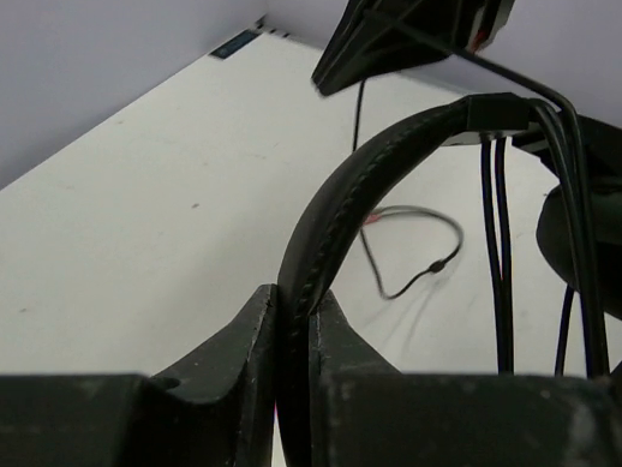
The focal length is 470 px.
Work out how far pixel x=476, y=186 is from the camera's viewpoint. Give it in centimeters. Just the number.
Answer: 58.3
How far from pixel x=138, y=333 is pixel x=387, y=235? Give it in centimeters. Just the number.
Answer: 28.0
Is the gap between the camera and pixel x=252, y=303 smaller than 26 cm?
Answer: yes
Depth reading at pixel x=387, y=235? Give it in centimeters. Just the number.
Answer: 53.2
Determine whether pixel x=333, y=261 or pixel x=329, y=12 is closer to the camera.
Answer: pixel x=333, y=261
